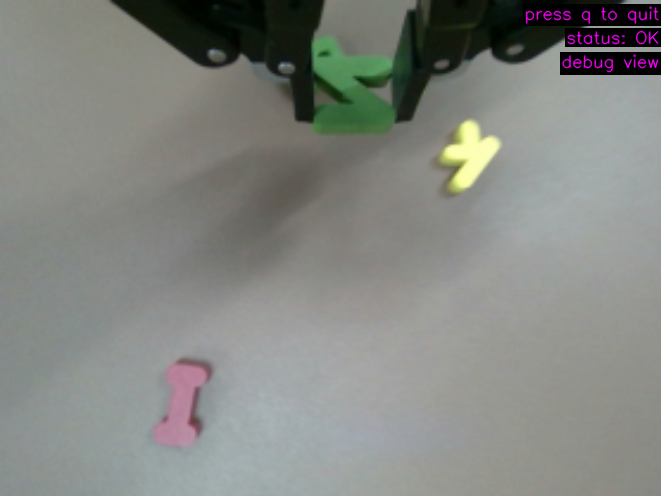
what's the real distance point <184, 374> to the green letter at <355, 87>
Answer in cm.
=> 13.5
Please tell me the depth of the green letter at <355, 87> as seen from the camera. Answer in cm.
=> 15.1
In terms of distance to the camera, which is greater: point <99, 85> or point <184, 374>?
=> point <99, 85>
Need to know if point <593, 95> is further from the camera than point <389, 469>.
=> Yes
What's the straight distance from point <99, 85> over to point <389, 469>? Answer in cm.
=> 22.9
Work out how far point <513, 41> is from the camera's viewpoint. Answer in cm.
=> 10.3
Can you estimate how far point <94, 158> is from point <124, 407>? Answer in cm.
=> 11.6
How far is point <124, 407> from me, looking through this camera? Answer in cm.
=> 16.8
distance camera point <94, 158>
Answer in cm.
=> 19.2
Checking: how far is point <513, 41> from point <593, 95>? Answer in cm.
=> 15.6
